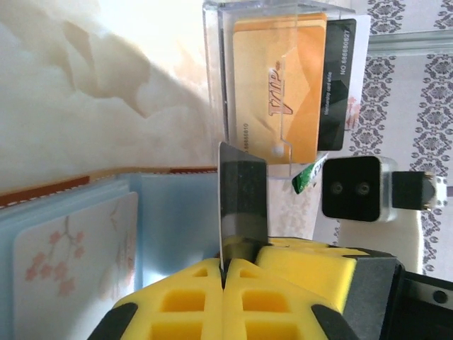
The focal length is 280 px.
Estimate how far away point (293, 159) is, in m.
0.19
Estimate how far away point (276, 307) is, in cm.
7.1
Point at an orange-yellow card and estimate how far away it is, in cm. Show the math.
Position in the image: (279, 51)
Endpoints: (279, 17), (279, 163)
Span in the image = 163 - 17 = 146 px
Physical span ~ 9.1 cm
Depth = focal length * physical span / span in the image = 280 * 9.1 / 146 = 17.5 cm
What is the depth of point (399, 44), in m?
0.66
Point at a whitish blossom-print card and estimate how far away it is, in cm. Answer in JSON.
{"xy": [74, 260], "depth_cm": 9.5}
